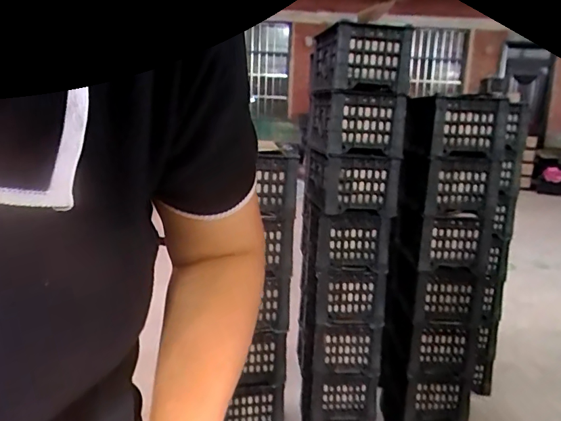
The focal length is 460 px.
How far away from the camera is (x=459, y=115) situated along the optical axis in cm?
124.0

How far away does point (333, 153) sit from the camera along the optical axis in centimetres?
116.8

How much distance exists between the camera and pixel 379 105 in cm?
117.4

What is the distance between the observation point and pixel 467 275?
1292mm

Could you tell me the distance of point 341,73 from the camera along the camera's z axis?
3.670ft

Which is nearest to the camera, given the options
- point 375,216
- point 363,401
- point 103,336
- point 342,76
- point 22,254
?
point 22,254

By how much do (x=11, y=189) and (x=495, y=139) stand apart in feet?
4.05

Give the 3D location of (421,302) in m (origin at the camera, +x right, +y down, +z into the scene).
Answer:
(0.400, 0.263, 1.305)

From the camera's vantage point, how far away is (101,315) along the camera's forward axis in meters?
0.28

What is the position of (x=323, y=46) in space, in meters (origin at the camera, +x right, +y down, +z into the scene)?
(0.121, -0.456, 1.276)

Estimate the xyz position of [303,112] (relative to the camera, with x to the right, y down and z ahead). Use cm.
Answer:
(8.8, -37.5, 175.8)

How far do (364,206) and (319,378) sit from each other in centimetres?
53.6

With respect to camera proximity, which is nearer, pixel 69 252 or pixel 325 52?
pixel 69 252

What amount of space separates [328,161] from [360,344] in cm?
55.1

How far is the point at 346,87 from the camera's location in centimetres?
113.5

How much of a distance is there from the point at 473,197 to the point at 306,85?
0.81 m

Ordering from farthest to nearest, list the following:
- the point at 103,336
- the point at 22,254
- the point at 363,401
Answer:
the point at 363,401, the point at 103,336, the point at 22,254

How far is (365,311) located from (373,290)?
0.07 m

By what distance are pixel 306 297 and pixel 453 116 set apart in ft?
2.36

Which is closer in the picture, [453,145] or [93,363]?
[93,363]

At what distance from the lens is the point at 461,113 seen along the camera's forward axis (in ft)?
4.08

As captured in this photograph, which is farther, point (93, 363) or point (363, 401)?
point (363, 401)

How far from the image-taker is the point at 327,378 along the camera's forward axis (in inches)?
53.40
